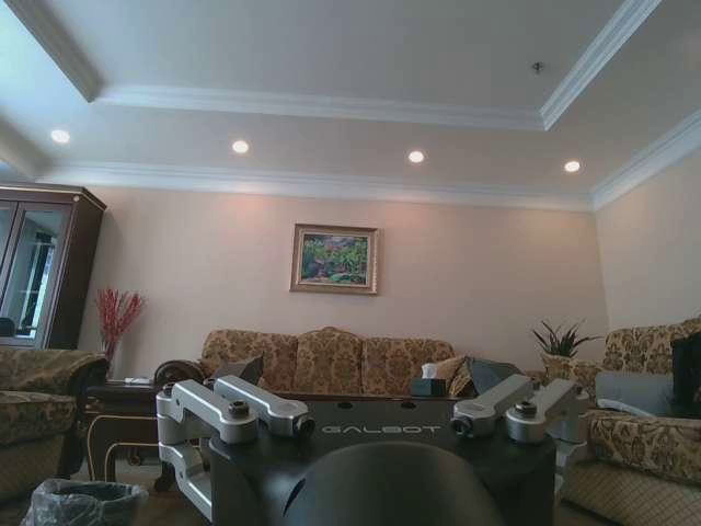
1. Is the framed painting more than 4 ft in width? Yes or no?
no
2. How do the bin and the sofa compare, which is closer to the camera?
bin
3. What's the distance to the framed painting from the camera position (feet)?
13.0
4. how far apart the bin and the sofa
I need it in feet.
8.2
